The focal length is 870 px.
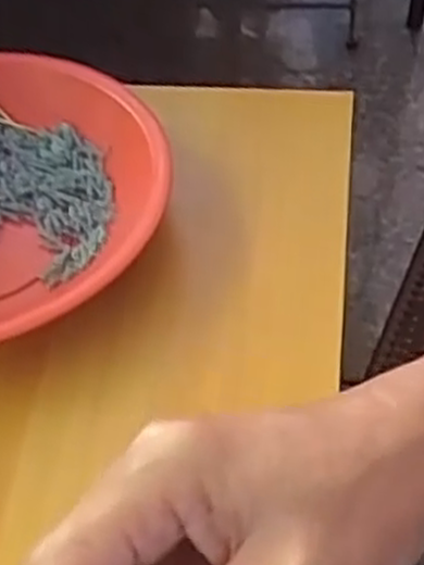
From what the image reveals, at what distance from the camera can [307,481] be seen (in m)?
0.207

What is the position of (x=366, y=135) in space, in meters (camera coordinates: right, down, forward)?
(0.223, -0.209, 1.319)

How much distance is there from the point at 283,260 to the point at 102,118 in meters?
0.112

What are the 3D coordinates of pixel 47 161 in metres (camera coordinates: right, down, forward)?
(-0.081, -0.058, 0.432)

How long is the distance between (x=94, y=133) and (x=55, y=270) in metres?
0.084

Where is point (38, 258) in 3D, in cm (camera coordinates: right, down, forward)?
(-7.9, -1.1, 39.4)

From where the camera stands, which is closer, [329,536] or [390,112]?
[329,536]

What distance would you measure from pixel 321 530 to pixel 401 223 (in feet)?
3.304

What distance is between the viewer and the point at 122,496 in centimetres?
20.3

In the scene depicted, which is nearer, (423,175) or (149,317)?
(149,317)

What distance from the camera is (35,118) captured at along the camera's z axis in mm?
452

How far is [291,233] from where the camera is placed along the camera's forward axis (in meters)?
0.440

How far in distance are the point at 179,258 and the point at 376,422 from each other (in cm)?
20.3

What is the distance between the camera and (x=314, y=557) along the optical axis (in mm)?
200

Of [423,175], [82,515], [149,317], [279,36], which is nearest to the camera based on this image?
[82,515]

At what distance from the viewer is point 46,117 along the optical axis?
0.451 meters

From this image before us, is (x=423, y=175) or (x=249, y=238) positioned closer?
(x=249, y=238)

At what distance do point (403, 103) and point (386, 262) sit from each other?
331mm

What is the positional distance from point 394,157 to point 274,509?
1129 millimetres

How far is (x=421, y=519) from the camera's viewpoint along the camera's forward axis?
0.710ft

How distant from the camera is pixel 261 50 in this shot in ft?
5.012

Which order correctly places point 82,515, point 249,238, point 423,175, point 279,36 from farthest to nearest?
point 279,36 > point 423,175 > point 249,238 > point 82,515

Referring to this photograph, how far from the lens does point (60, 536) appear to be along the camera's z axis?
201mm
